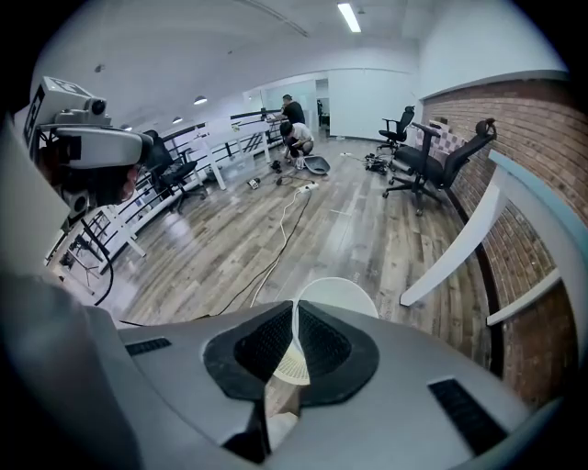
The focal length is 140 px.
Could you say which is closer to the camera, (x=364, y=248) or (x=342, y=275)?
(x=342, y=275)

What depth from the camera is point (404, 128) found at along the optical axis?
2011 mm

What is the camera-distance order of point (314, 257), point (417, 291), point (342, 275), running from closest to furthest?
point (417, 291) → point (342, 275) → point (314, 257)

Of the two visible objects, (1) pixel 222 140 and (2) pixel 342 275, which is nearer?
(2) pixel 342 275

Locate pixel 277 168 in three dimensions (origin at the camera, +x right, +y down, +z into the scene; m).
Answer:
(-0.277, -0.995, 1.984)

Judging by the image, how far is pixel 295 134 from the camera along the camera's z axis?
1919 mm

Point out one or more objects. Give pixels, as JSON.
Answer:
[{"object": "cup", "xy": [336, 294]}, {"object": "bin", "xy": [291, 364]}]

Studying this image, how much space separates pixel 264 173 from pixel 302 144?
0.767 m

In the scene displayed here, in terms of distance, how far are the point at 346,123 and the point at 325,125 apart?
1279mm

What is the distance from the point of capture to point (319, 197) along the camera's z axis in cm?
137.2

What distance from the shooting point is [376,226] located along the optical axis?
1011mm

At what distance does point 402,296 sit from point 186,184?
304.3 cm

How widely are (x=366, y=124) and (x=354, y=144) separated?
3.216 ft

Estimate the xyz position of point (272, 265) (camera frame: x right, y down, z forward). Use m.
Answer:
(-0.152, 0.208, 0.867)

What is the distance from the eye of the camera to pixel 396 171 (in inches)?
69.30

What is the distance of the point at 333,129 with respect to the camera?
145.64 inches

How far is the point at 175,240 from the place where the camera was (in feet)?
3.784

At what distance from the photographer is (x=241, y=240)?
1.064 m
